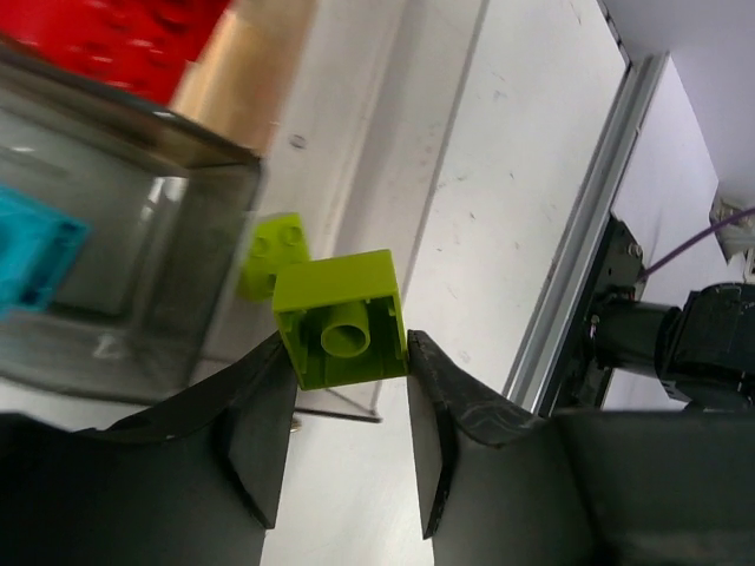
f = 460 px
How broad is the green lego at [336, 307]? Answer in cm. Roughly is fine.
around 3 centimeters
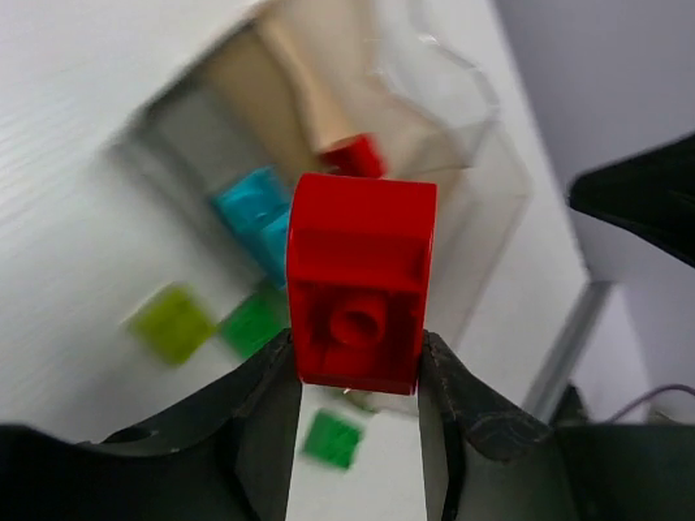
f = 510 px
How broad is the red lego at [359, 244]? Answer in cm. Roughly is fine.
around 3 centimeters
